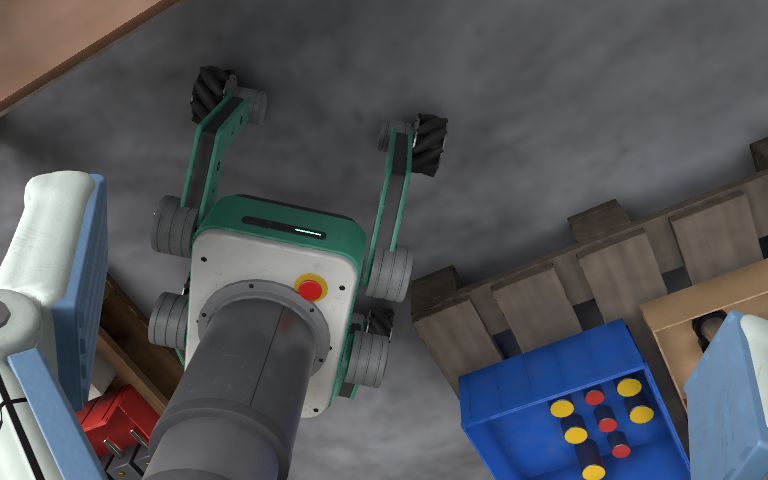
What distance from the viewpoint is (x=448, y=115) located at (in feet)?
3.674

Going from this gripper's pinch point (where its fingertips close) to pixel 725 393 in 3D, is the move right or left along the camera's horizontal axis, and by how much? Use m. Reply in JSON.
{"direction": "right", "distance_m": 0.056}

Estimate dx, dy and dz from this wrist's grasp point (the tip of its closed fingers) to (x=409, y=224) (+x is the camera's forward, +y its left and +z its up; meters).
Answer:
(1.111, -0.046, 0.042)

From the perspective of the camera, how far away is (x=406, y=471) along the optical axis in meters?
1.603

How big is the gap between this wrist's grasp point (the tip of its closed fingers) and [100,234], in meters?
0.062

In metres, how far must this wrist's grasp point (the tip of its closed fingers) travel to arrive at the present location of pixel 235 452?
0.567

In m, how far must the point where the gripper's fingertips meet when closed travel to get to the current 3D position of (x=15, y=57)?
0.278

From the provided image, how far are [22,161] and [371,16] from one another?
0.769 metres

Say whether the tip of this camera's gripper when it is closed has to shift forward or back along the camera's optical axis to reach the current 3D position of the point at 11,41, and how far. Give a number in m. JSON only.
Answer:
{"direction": "forward", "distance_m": 0.170}

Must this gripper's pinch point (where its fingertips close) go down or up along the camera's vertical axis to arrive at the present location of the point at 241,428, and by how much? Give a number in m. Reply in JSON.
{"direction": "down", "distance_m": 0.196}

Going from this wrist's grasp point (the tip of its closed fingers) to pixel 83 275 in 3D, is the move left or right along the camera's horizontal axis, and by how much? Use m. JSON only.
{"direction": "left", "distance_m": 0.052}

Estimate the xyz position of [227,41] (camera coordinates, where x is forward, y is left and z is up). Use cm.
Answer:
(107.7, 28.1, 35.7)

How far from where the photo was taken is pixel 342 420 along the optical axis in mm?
1524

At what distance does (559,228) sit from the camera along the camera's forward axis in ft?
4.009

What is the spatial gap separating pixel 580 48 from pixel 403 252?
49.2 centimetres

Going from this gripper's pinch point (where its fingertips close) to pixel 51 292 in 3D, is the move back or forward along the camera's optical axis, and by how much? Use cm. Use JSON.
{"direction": "back", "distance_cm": 4.2}

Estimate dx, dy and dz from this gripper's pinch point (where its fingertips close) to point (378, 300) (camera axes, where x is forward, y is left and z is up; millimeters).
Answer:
(1209, 19, -125)

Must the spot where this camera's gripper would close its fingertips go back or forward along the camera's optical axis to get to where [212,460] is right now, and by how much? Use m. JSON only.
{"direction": "forward", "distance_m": 0.481}

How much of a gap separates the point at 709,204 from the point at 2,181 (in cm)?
137.1

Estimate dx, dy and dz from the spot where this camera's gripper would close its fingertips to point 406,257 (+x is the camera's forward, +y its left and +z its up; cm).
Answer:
(78.4, -2.8, -1.6)
